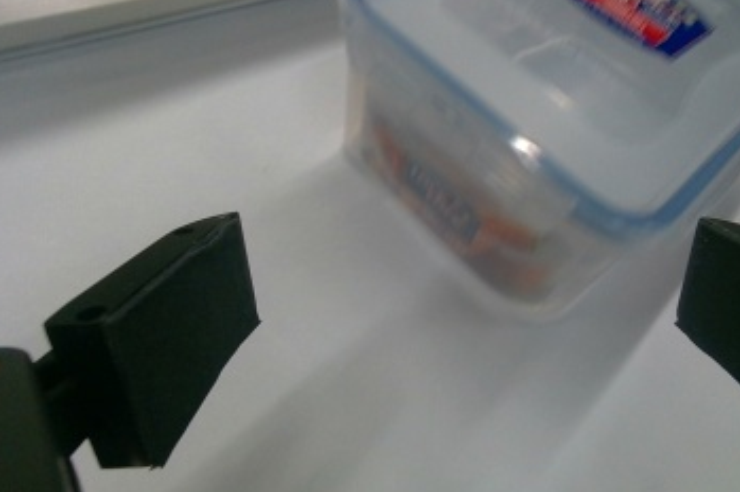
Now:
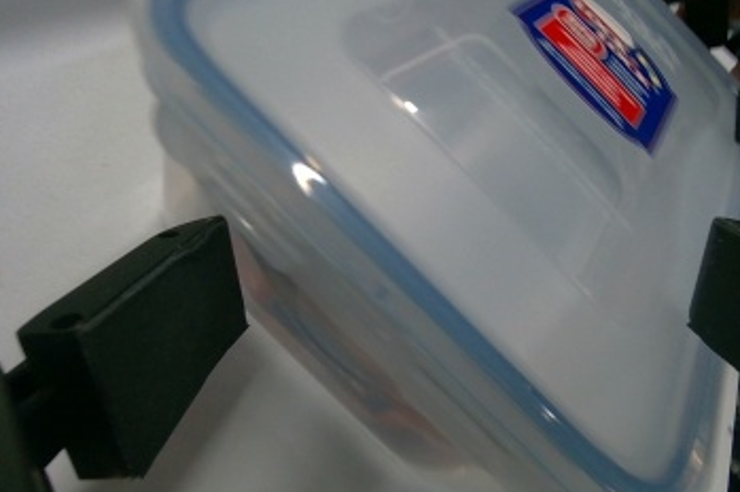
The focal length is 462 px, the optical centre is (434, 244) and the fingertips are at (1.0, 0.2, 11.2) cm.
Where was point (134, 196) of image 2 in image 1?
[329, 136]
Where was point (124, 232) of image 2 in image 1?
[323, 153]
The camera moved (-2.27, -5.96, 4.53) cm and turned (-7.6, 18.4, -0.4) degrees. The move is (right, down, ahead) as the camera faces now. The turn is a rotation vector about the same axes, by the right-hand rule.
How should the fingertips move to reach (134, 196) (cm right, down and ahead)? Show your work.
Match in image 1: (329, 136)
Lens distortion: small
With the camera's turn undone = (329, 136) rotated by (7.6, -18.4, 0.4) degrees = (146, 46)
Parallax in y = 46 - 196 = -150 px
Pixels from centre = 46 - 244 = -198 px
Depth = (focal length · move down - pixels from centre · move ahead) / parallax = (462 · (-5.96) - (-198) · 4.53) / (-150) = (-2753.52 - (-896.94)) / (-150) = -1856.58 / (-150) = 12.4 cm
Right of the camera = (x - centre x) · depth / focal length = (134 - 434) · 12.4 / 462 = -8.1 cm
Down from the camera = (y - centre y) · depth / focal length = (196 - 244) · 12.4 / 462 = -1.3 cm
From the fingertips = (right, down, depth) - fingertips = (-8.1, -1.3, 12.4) - (1.0, 0.2, 11.2) = (-9.1, -1.5, 1.2) cm
Would closing now pinch that exact spot? no
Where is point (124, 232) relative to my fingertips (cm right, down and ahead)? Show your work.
Match in image 1: (323, 153)
Lens distortion: small
With the camera's turn undone = (323, 153) rotated by (7.6, -18.4, 0.4) degrees = (138, 66)
Parallax in y = 66 - 232 = -166 px
Pixels from centre = 66 - 244 = -178 px
Depth = (focal length · move down - pixels from centre · move ahead) / parallax = (462 · (-5.96) - (-178) · 4.53) / (-166) = (-2753.52 - (-806.34)) / (-166) = -1947.18 / (-166) = 11.7 cm
Right of the camera = (x - centre x) · depth / focal length = (124 - 434) · 11.7 / 462 = -7.9 cm
Down from the camera = (y - centre y) · depth / focal length = (232 - 244) · 11.7 / 462 = -0.3 cm
From the fingertips = (right, down, depth) - fingertips = (-7.9, -0.3, 11.7) - (1.0, 0.2, 11.2) = (-8.9, -0.5, 0.5) cm
Would closing now pinch that exact spot? no
